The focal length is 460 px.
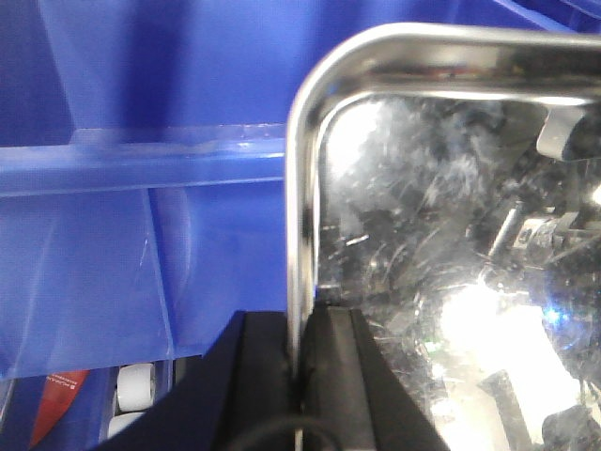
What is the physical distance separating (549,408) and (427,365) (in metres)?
0.05

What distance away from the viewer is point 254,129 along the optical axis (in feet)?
1.73

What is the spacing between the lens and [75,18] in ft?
1.42

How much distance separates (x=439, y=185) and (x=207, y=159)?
0.10 meters

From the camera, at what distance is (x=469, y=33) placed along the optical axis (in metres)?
0.12

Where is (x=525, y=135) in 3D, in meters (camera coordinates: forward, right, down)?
(0.142, 0.071, -0.023)

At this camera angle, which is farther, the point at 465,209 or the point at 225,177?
the point at 225,177

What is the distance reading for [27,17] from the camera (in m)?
0.40

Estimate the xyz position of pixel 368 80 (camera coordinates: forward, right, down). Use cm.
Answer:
(12.6, 2.1, -3.5)

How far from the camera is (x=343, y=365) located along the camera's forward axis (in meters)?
0.09

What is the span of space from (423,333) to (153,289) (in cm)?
16.1

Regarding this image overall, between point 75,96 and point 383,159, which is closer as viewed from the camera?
point 383,159

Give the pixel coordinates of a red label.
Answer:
(59, 409)

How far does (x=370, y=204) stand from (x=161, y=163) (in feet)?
0.33

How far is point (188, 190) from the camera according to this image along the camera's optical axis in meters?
0.22

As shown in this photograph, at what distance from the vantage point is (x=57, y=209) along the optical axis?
0.683ft

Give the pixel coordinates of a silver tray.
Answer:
[423,236]

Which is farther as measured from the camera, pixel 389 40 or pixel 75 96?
pixel 75 96

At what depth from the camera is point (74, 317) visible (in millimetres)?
264
